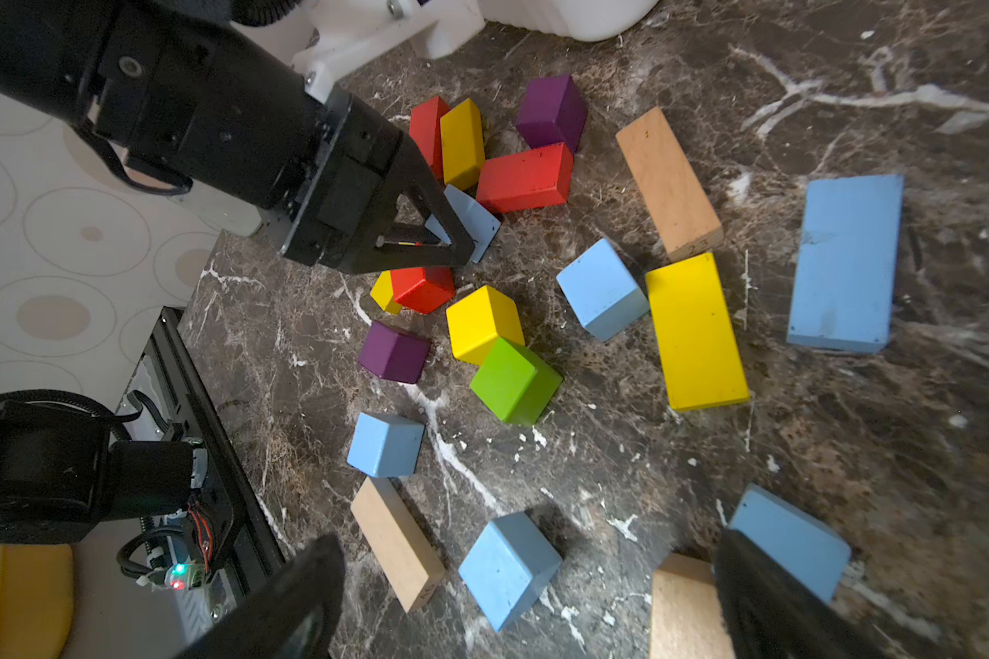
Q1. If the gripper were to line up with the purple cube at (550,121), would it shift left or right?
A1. Right

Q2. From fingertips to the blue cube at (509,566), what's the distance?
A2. 8.3 cm

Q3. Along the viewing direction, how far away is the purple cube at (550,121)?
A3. 21.3 cm

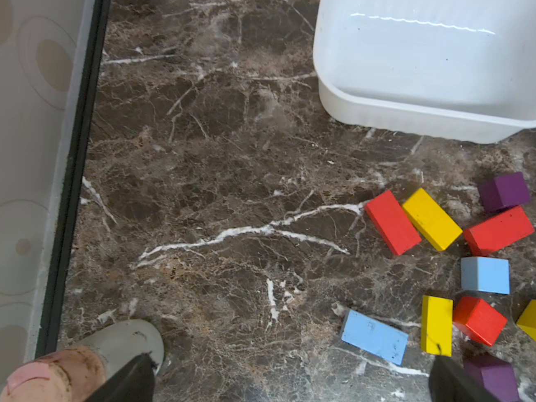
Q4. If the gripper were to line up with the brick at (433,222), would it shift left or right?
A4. Right

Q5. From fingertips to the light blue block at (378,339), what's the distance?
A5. 20.1 cm

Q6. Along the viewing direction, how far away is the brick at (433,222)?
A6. 28.5 cm

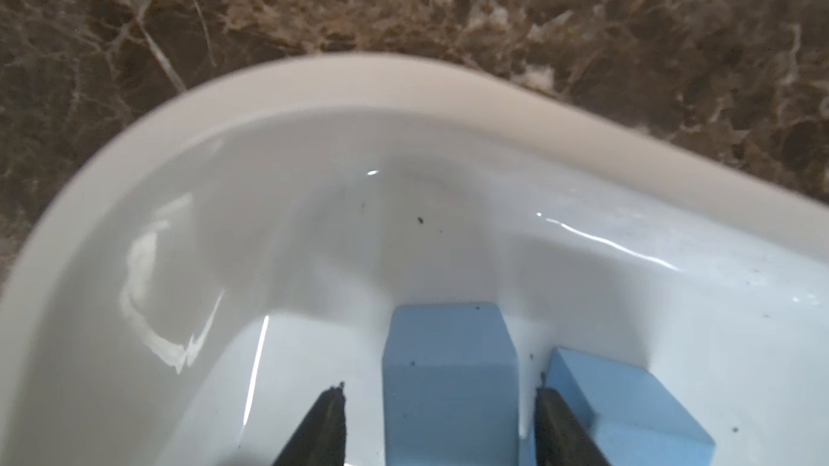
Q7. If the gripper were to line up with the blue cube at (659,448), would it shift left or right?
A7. Right

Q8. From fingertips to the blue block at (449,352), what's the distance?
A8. 1.7 cm

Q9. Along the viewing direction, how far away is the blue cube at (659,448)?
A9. 8.7 cm

